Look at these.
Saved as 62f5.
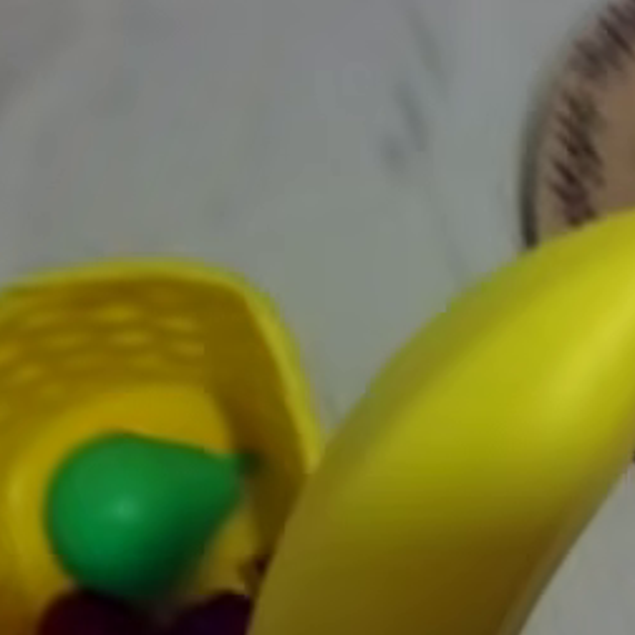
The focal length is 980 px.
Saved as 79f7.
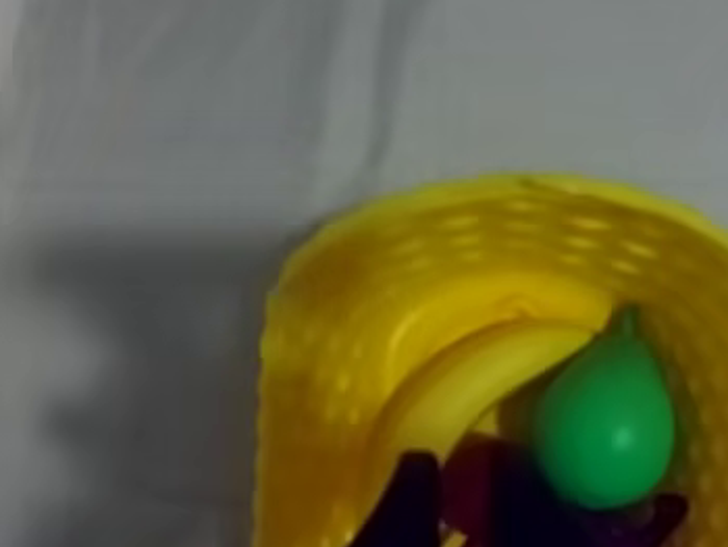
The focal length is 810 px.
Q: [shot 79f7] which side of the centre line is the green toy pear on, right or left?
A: right
